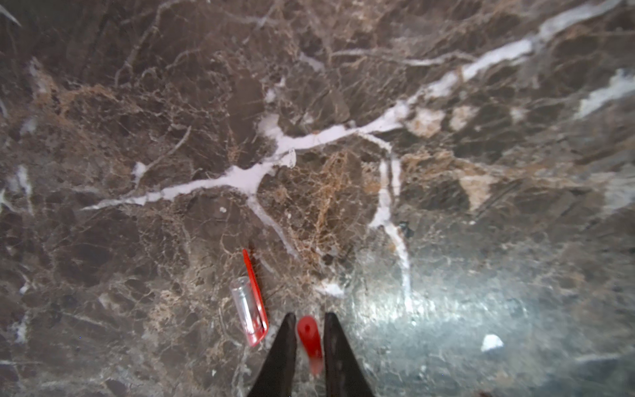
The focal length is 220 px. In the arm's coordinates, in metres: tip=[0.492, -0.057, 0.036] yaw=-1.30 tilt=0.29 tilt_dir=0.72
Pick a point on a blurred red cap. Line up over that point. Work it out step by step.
Blurred red cap: pixel (309, 334)
Going straight down, the gripper lands at: (316, 290)
Error right in the image ≈ -0.003 m
Error up in the image ≈ -0.026 m
Image right, in the arm's axes = (cos(yaw), sin(yaw)) = (cos(-1.30), sin(-1.30)) = (0.267, -0.964)
Image up, in the arm's axes = (-sin(yaw), cos(yaw)) = (0.964, 0.267)
Move = error right · image right + error up · image up = -0.003 · (0.267, -0.964) + (-0.026) · (0.964, 0.267) = (-0.026, -0.004) m
Goal = tip + move = (0.492, -0.057) + (-0.026, -0.004) = (0.466, -0.061) m
Length of the move = √((-0.026)² + (-0.004)²) = 0.026 m
Lined up before the move (within 0.02 m)? 0.026 ≥ 0.02, so no
